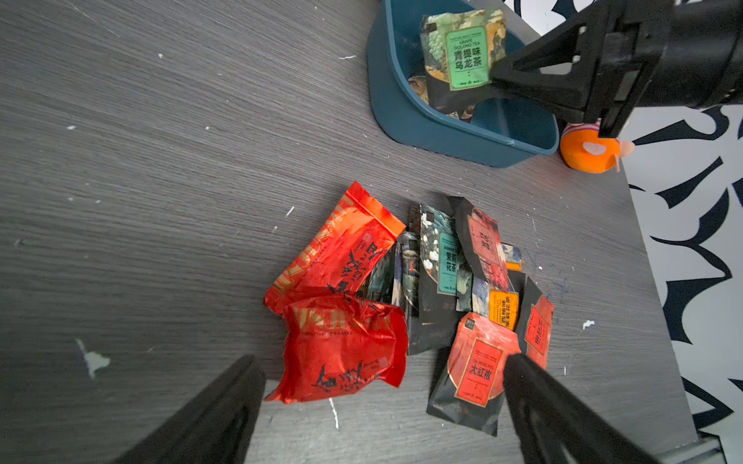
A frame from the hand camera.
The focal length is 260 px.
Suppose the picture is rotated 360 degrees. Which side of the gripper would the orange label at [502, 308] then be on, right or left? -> right
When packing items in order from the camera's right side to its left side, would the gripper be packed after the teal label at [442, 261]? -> yes
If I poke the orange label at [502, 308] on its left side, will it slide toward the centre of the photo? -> no
